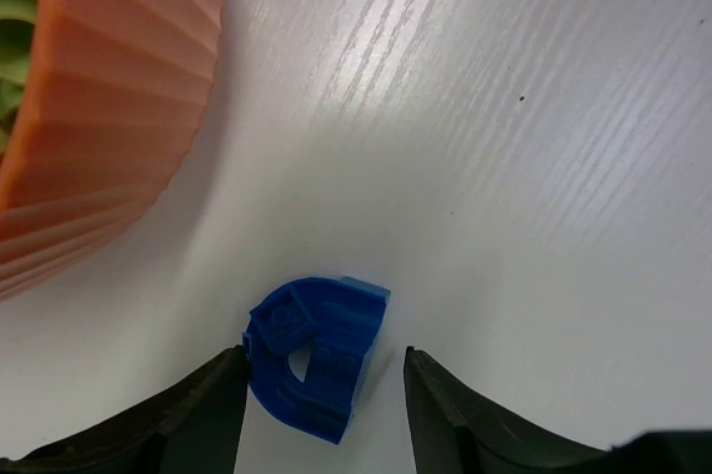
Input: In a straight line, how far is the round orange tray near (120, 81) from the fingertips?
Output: Close to 97 mm.
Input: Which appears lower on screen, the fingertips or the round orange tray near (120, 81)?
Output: The fingertips are lower in the image.
